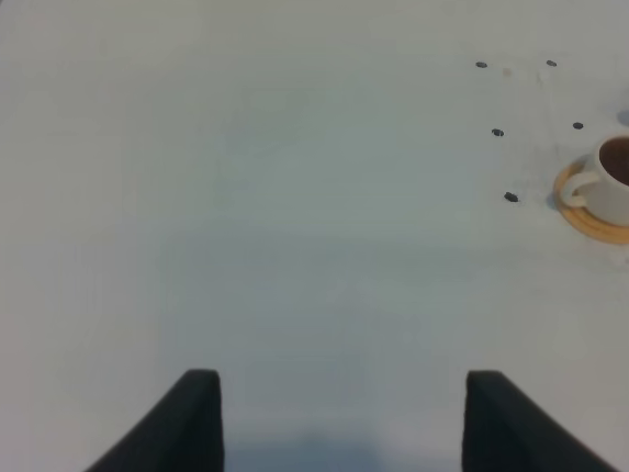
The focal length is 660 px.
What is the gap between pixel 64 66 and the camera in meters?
0.489

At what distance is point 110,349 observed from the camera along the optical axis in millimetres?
349

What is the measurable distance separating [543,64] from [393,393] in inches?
11.88

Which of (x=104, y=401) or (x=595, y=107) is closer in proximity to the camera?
(x=104, y=401)

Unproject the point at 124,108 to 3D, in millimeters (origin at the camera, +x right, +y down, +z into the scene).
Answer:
(-130, -88, 463)

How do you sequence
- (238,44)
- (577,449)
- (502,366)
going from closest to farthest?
1. (577,449)
2. (502,366)
3. (238,44)

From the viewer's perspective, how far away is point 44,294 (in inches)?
14.47

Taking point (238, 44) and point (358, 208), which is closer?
point (358, 208)

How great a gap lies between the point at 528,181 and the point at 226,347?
0.222 meters

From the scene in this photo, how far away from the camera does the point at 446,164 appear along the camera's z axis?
437 mm

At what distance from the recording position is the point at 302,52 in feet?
1.664

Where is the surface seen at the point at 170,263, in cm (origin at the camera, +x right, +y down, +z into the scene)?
(-8.2, 1.6, 38.2)

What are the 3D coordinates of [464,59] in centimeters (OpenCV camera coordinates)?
(11.5, -13.5, 50.7)

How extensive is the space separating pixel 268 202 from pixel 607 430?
22.5 cm

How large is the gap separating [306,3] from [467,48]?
0.137m

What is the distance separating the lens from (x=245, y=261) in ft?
1.263

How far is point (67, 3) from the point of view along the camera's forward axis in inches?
21.26

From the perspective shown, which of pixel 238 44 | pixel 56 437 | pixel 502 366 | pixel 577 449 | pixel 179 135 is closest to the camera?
pixel 577 449

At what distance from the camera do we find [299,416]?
1.081ft

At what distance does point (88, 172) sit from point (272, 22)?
7.91 inches

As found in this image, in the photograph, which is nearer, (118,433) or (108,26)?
(118,433)

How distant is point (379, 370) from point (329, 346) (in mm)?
29

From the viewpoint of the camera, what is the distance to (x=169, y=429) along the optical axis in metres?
0.097
